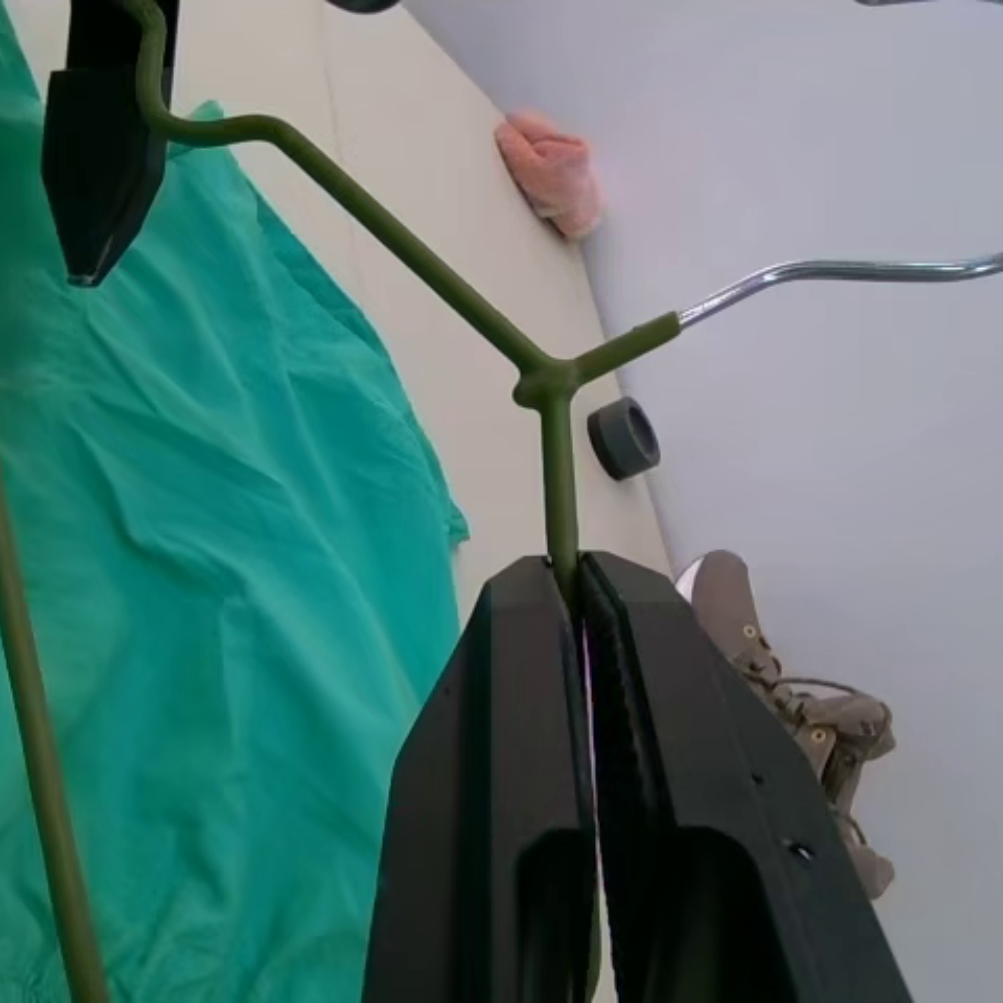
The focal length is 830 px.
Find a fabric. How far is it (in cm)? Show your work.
Position in the image: (548, 161)
Edges: (520, 113), (592, 228)
Size in the image = √((592 - 520)² + (228 - 113)²) = 136 px
Real size ≈ 13.3 cm
Distance from the camera = focal length · real size / size in the image = 830 · 13.3 / 136 = 81.2 cm
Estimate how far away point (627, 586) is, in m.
0.085
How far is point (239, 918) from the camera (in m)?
0.215
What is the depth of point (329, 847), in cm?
23.4
